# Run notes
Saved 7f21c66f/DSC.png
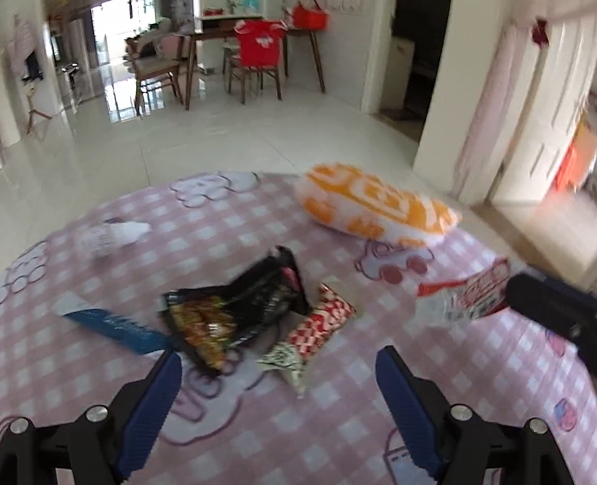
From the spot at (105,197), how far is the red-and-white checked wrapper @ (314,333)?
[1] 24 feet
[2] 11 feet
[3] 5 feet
3
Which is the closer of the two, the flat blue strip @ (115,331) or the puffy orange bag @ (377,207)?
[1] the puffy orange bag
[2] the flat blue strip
2
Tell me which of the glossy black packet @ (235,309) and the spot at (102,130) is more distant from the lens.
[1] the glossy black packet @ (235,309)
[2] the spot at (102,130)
2
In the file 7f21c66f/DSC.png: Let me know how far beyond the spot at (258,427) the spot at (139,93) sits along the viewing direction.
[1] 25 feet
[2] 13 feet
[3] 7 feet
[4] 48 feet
3
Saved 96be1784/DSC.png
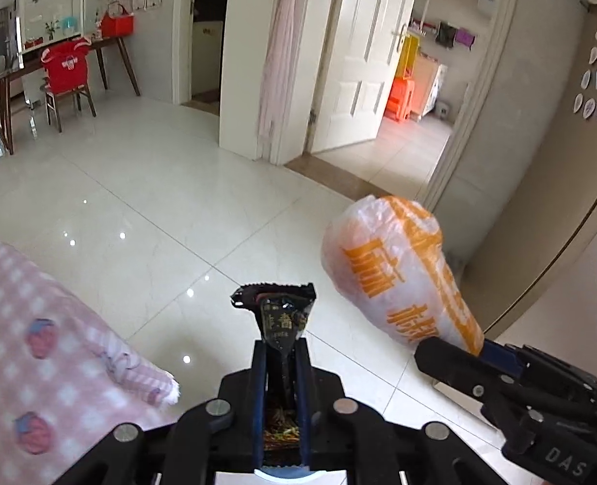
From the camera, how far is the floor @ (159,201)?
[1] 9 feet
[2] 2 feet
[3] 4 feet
3
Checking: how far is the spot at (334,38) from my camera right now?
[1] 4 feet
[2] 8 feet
1
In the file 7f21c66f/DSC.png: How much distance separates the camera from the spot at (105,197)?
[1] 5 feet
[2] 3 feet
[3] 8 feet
1
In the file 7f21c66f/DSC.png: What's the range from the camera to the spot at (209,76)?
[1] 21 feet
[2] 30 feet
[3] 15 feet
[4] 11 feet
4
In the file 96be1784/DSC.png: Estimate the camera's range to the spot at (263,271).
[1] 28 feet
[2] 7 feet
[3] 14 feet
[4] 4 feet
4
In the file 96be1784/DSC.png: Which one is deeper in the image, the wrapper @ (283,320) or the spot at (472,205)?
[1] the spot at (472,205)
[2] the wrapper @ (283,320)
1
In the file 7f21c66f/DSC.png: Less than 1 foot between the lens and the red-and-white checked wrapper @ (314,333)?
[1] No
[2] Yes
2
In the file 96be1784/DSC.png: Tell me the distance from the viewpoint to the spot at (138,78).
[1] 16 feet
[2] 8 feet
2
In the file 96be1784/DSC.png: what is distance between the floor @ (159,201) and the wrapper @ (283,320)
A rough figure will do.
4 feet
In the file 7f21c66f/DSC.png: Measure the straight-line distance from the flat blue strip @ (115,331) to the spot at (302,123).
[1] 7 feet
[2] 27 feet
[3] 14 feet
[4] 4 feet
1
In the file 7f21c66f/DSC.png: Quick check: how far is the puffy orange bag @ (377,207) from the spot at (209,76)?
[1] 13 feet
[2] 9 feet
1
